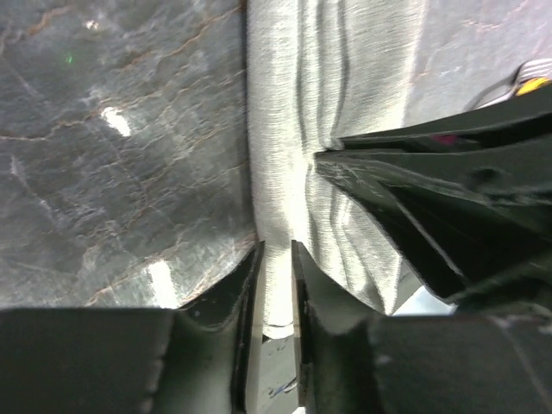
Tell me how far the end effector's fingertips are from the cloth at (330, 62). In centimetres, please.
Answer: 8.1
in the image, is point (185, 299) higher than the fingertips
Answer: no
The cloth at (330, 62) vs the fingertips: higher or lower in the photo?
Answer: higher
